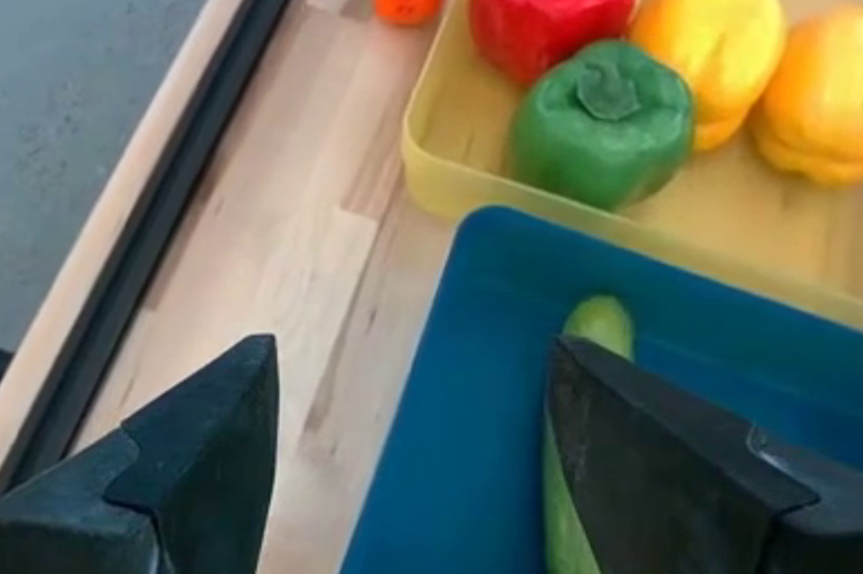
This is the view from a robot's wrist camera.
After a 90-degree counterclockwise rotation of the image, is the green pepper at x=604, y=121 positioned above or below the black frame rail at x=184, y=150? above
If the black frame rail at x=184, y=150 were pushed a little toward the right edge of the frame, would it get farther from the centre? no
